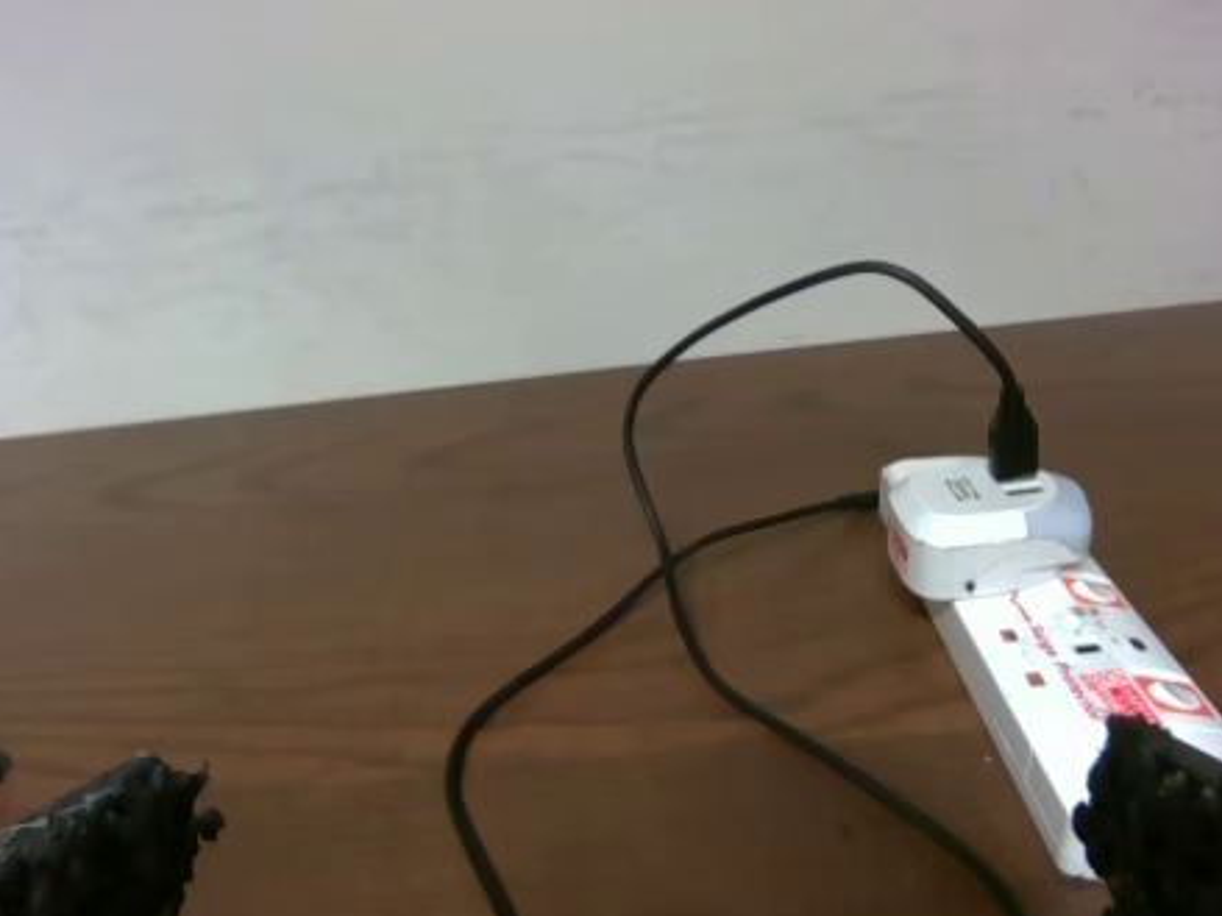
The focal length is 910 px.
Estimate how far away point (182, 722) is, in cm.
36.8
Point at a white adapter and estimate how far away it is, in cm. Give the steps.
Position in the image: (989, 533)
Edges: (889, 528), (1089, 528)
Size in pixels = 1089 - 889 = 200 px
Actual size ≈ 7.0 cm
Depth = focal length × actual size / size in pixels = 910 × 7.0 / 200 = 31.9 cm
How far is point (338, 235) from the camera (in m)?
0.562
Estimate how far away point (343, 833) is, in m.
0.308
